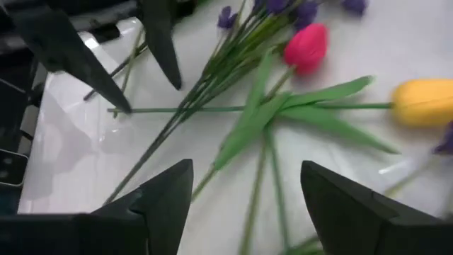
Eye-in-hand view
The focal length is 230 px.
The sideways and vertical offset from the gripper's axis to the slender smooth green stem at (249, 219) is 1 cm right and 8 cm down.
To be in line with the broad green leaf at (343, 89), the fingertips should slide 9 cm right.
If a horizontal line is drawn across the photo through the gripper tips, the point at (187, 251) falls below it.
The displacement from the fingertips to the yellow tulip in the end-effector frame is 12 cm right, 2 cm up and 6 cm forward.
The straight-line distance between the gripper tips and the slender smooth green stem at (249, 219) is 9 cm.
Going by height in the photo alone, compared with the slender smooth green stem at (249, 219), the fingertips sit higher.
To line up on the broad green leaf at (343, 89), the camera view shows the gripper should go up.
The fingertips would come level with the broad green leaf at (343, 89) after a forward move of 10 cm.
